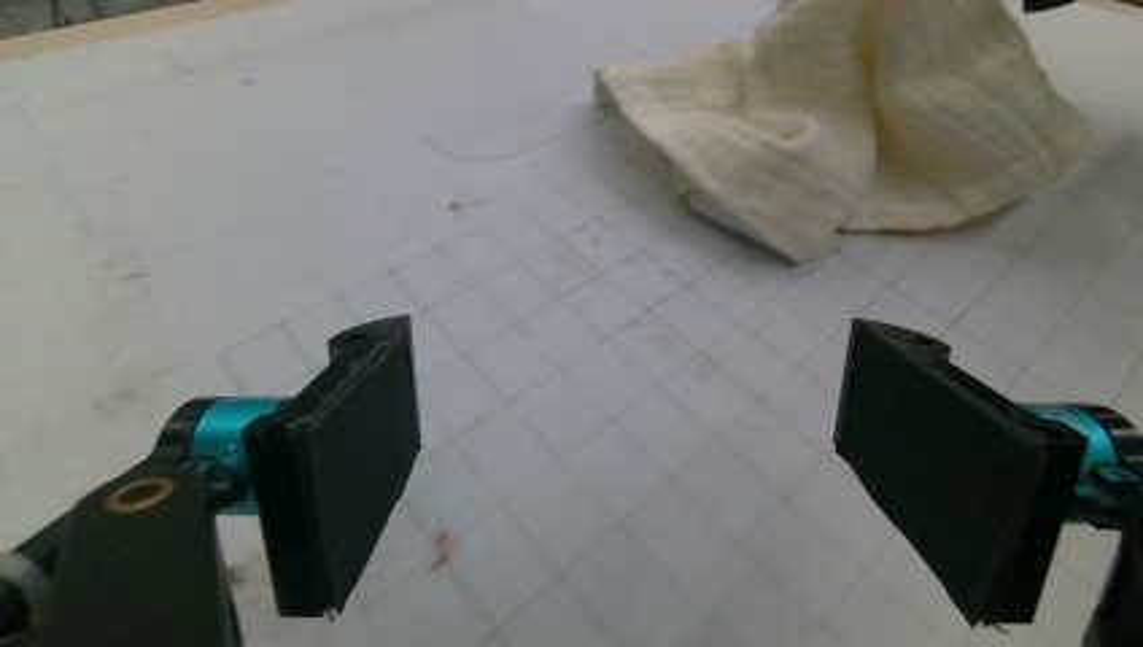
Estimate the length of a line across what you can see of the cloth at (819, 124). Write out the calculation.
Real size ≈ 15.3 cm
Edges: (673, 159), (1042, 71)
Apparent size = √((1042 − 673)² + (159 − 71)²) = 379 px
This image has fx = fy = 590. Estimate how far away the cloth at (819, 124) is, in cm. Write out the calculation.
Depth = focal length × real size / apparent size = 590 × 15.3 / 379 = 23.8 cm
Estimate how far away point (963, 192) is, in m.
0.240
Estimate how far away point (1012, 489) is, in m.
0.066
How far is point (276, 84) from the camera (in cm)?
29.7
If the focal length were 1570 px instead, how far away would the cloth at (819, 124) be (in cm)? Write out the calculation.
Depth = focal length × real size / apparent size = 1570 × 15.3 / 379 = 63.4 cm
